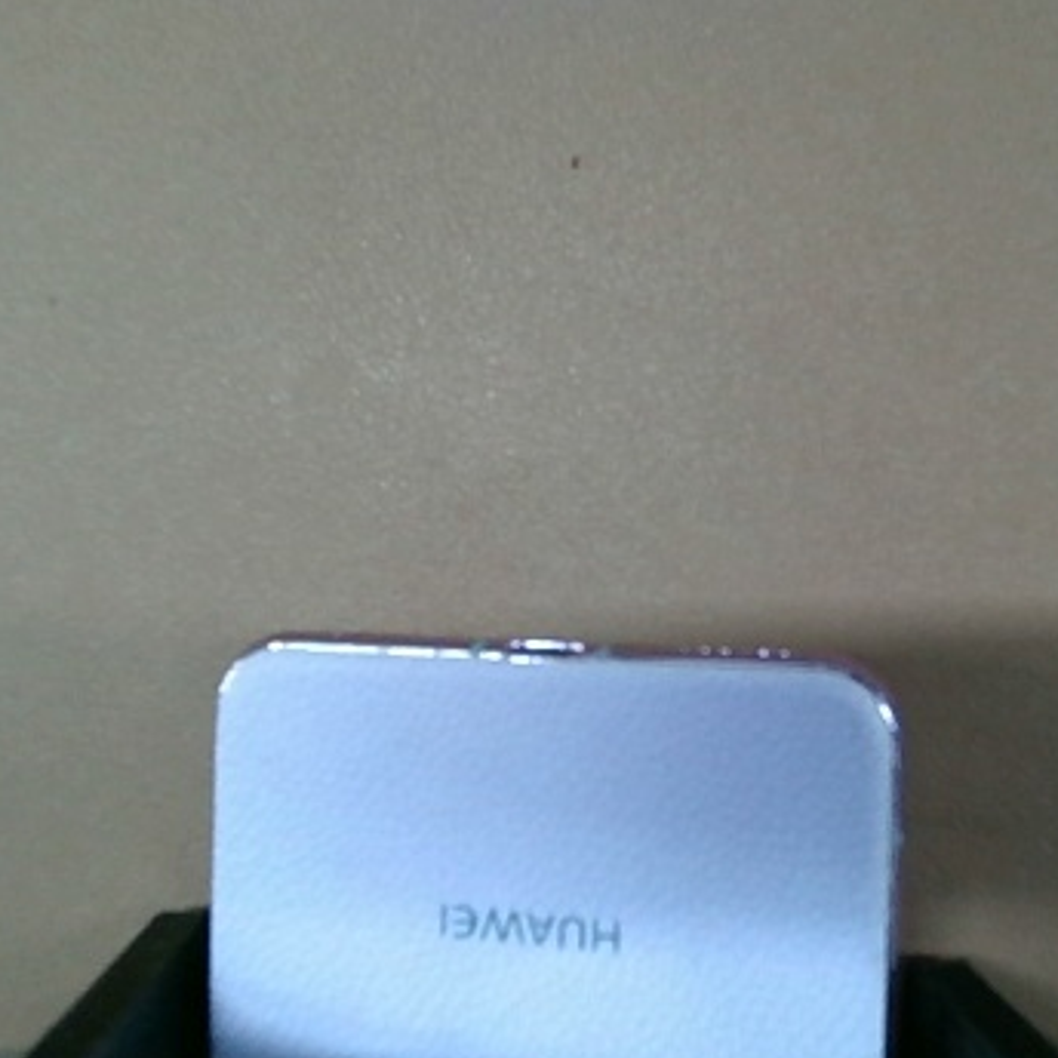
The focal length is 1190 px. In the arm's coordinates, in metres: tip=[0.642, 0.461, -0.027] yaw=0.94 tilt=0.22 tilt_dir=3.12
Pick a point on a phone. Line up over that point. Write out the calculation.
Phone: pixel (555, 896)
Where the gripper would land: (584, 948)
Error right in the picture ≈ 0.005 m (measured parallel to the ground, though from here the point appears left of the landing spot)
Error up in the picture ≈ 0.017 m
Picture right, in the arm's axes = (cos(yaw), sin(yaw)) = (cos(0.94), sin(0.94)) = (0.590, 0.808)
Picture up, in the arm's axes = (-sin(yaw), cos(yaw)) = (-0.808, 0.590)
Move = error right · picture right + error up · picture up = 0.005 · (0.590, 0.808) + 0.017 · (-0.808, 0.590) = (-0.011, 0.014) m
New position = tip + move = (0.642, 0.461) + (-0.011, 0.014) = (0.631, 0.475) m
Distance to move = √((-0.011)² + 0.014²) = 0.018 m
Lined up to begin with (within 0.02 m)? 0.018 < 0.02, so yes
